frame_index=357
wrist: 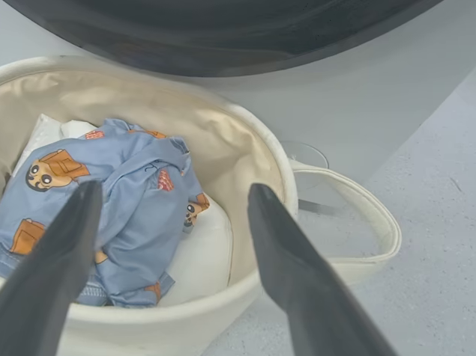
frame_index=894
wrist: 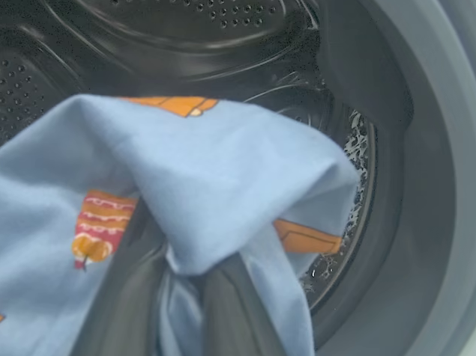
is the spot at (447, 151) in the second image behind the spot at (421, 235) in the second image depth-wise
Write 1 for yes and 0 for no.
0
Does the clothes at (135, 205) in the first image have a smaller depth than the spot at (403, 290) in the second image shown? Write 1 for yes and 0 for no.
0
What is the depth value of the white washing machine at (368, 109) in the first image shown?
0.396 meters.
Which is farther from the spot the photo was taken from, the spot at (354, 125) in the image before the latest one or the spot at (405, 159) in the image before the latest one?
The spot at (405, 159) in the image before the latest one.
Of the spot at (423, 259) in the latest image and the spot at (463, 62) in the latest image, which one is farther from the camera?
The spot at (423, 259) in the latest image.
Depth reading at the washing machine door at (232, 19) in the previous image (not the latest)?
0.285 meters.
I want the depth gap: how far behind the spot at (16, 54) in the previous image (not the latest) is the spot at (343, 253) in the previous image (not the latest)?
0.166 meters.
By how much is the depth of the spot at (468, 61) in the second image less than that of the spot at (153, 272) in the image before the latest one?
0.173 meters.
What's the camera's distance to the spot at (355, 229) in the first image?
0.561 meters.
